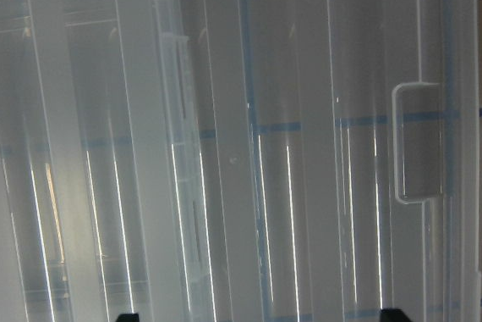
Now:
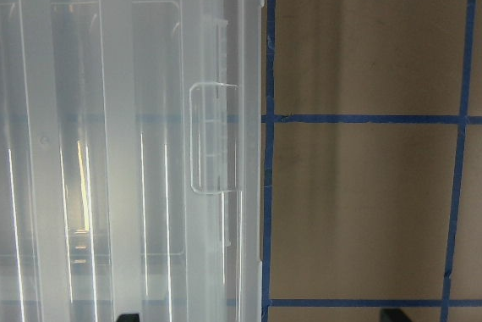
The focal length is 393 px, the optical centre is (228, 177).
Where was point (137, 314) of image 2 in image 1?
on the gripper
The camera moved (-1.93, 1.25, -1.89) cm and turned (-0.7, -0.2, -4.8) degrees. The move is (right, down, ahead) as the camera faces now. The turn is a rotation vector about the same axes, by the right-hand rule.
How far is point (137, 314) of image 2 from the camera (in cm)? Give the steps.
In image 1: it moves with the camera, so can't triangulate
Depth by eye: about 14.6 cm
